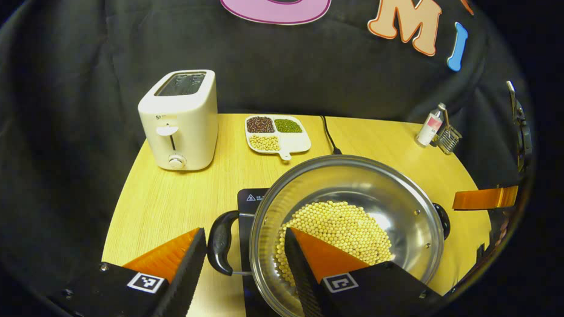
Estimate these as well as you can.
Compute the depth difference, the spot at pixel (239, 11) minus the spot at pixel (312, 196).
Answer:
6.7 centimeters
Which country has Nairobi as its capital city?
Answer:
Kenya
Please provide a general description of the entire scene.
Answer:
A large silver pot holding many small yellow balls stands in the foreground, with two dark gripper fingers bearing orange parts in front of it. Behind it are a white toaster and a white divided dish holding small items of different colours. A small bottle-like object and a metal wire object lie to the right, and colourful letter shapes hang on the dark backdrop.
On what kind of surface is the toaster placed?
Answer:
The toaster is placed on a light, yellowish table with a wood-like finish.
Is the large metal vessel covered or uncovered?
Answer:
The vessel is uncovered, so its interior is visible.
